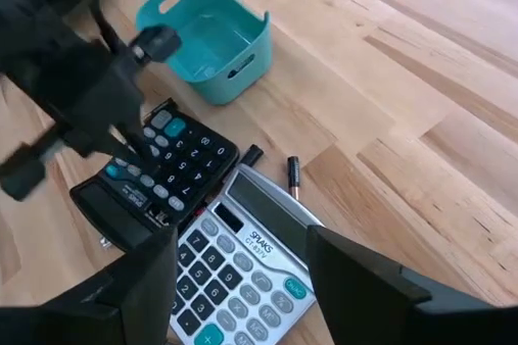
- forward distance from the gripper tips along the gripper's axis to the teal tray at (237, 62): 23.1 cm.
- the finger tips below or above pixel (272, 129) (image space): Below.
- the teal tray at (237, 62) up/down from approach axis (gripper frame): 5.3 cm up.
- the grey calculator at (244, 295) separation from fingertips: 16.0 cm.
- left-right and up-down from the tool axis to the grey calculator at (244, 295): 1.2 cm right, then 11.4 cm down.
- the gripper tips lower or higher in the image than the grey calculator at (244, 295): Higher.
